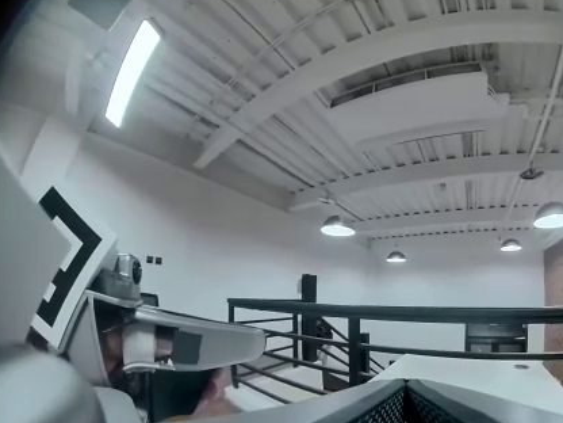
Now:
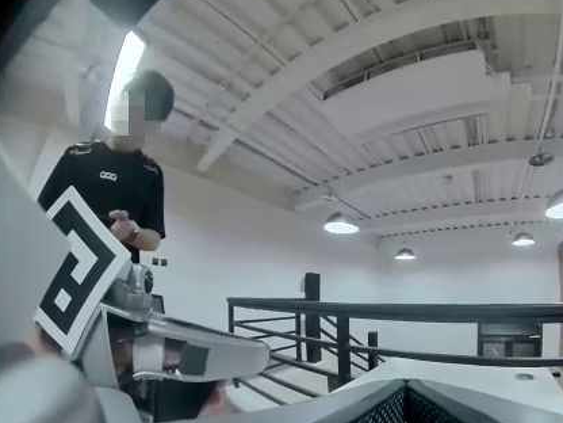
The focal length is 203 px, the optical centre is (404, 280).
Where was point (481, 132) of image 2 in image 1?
[476, 144]
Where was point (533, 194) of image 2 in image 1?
[522, 203]
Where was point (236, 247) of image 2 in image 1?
[230, 246]
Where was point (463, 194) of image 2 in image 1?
[455, 201]
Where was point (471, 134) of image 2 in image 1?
[467, 146]
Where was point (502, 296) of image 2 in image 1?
[490, 299]
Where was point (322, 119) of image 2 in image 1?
[326, 126]
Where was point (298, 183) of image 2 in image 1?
[294, 184]
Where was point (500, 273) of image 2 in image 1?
[487, 277]
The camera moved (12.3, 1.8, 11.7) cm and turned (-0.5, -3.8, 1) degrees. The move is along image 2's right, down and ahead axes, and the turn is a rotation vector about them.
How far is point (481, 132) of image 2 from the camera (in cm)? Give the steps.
Match in image 1: (476, 144)
Lens distortion: too large to triangulate
Depth by eye ≈ 221.4 cm
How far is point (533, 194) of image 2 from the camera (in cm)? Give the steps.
Match in image 1: (522, 203)
Lens distortion: too large to triangulate
Depth by eye ≈ 375.7 cm
